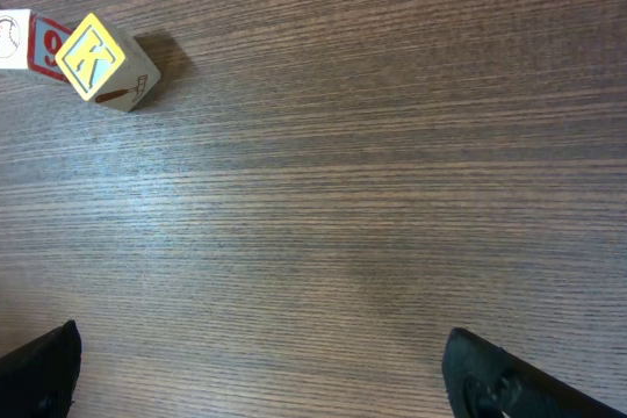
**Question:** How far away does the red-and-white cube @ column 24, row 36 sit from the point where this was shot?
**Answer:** about 18.4 cm

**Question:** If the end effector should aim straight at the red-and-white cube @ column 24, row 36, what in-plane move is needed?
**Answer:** 11.8 cm left; 7.2 cm up

